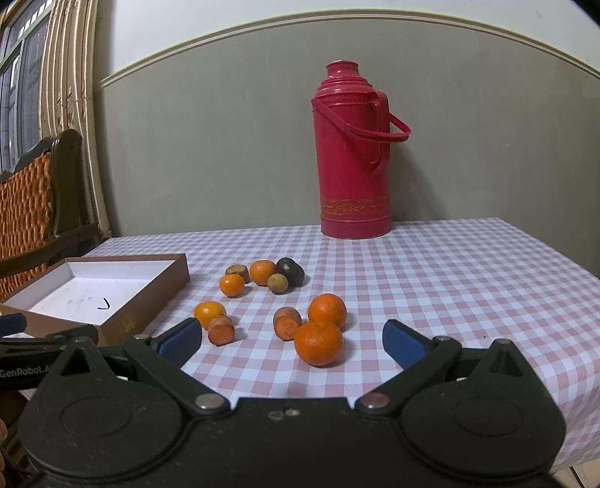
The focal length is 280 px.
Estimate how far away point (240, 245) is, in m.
0.565
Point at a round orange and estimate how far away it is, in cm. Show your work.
Location: (326, 307)
Edge pixels: (310, 304), (346, 314)
Apparent span = sqrt((346 - 310)^2 + (314 - 304)^2) = 37 px
Physical span ≈ 3.6 cm
Depth = focal length * physical span / apparent span = 280 * 3.6 / 37 = 27.2 cm
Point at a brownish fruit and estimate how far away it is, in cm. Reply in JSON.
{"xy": [221, 332], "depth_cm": 25.7}
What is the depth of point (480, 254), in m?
0.398
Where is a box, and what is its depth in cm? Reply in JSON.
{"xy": [117, 294], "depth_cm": 38.5}
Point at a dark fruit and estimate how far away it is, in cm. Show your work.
Location: (288, 266)
Edge pixels: (279, 259), (302, 283)
Apparent span = sqrt((302 - 279)^2 + (283 - 259)^2) = 33 px
Physical span ≈ 4.4 cm
Depth = focal length * physical span / apparent span = 280 * 4.4 / 33 = 37.3 cm
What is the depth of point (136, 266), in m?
0.424
